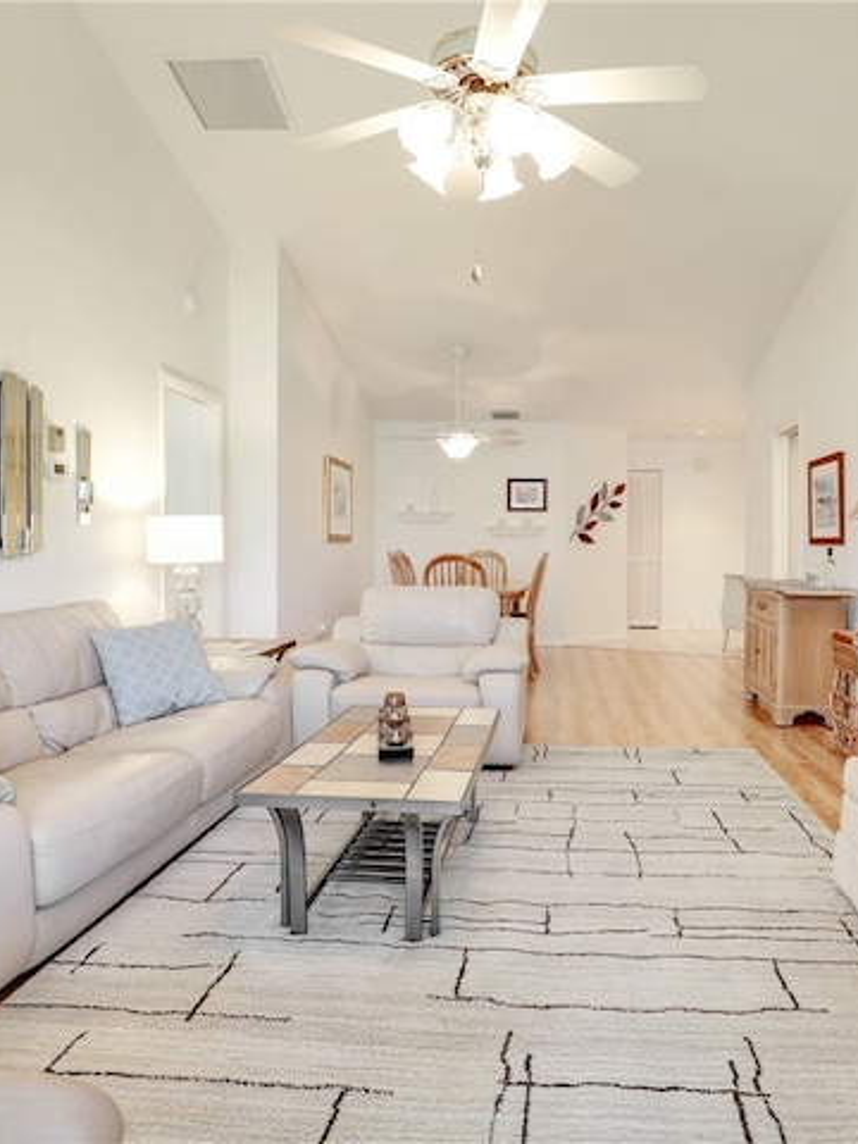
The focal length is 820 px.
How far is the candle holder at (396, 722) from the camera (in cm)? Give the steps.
Edges: (396, 691), (396, 762)
Physical span ≈ 23.0 cm
Span in pixels = 762 - 691 = 71 px
Depth = focal length * physical span / span in pixels = 820 * 23.0 / 71 = 265.6 cm
